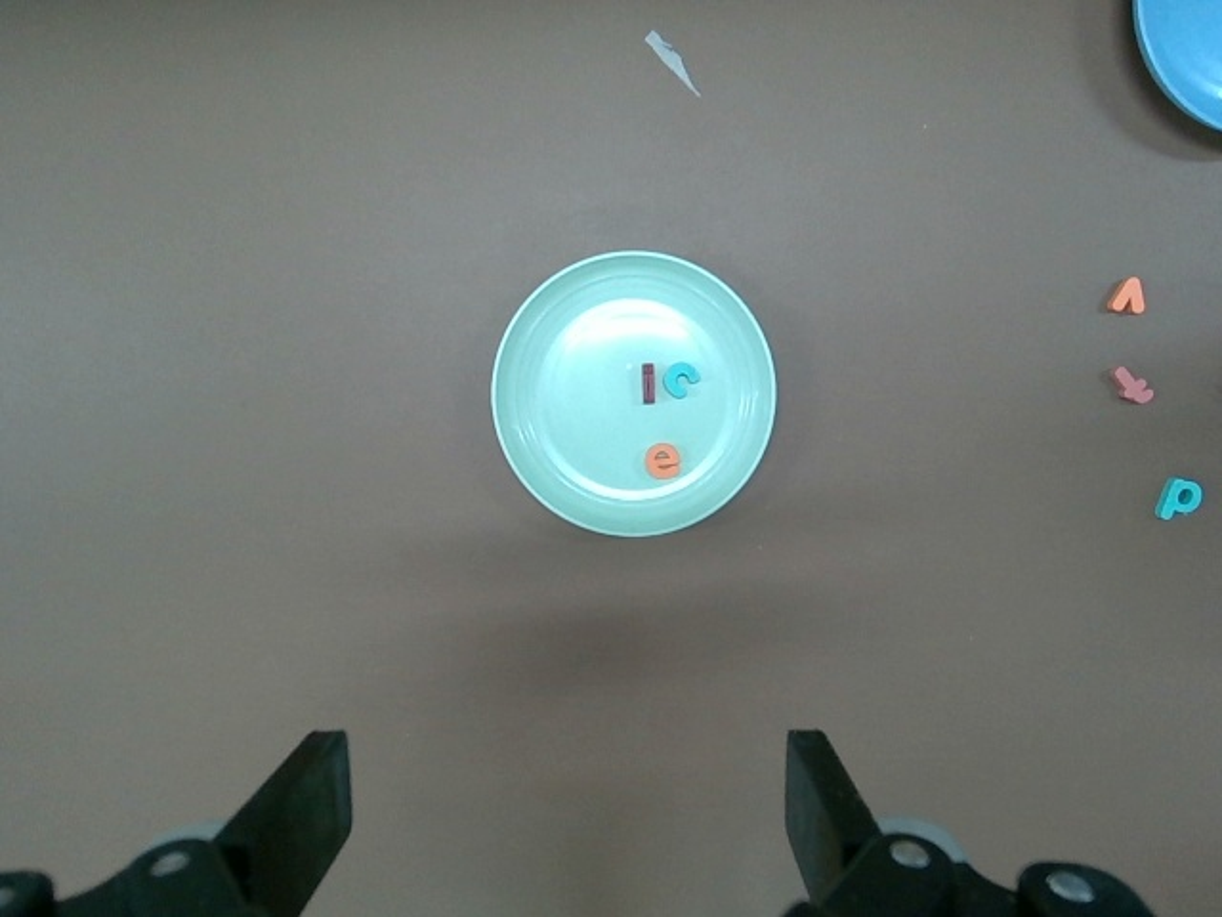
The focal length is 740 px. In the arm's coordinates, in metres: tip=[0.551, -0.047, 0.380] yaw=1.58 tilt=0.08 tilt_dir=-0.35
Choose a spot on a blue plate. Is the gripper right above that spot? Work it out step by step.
Blue plate: pixel (596, 449)
Spot straight below the gripper: (617, 469)
Offset right in the image ~ -0.014 m
Offset up in the image ~ 0.014 m
Image right, in the arm's axes = (cos(yaw), sin(yaw)) = (cos(1.58), sin(1.58)) = (-0.009, 1.000)
Image up, in the arm's axes = (-sin(yaw), cos(yaw)) = (-1.000, -0.009)
Move = offset right * image right + offset up * image up = -0.014 * (-0.009, 1.000) + 0.014 * (-1.000, -0.009) = (-0.014, -0.014) m
New position = tip + move = (0.551, -0.047) + (-0.014, -0.014) = (0.537, -0.061) m
Length of the move = sqrt((-0.014)**2 + (-0.014)**2) = 0.01980 m
Lined up (within 0.02 m)? 0.01980 < 0.02, so yes
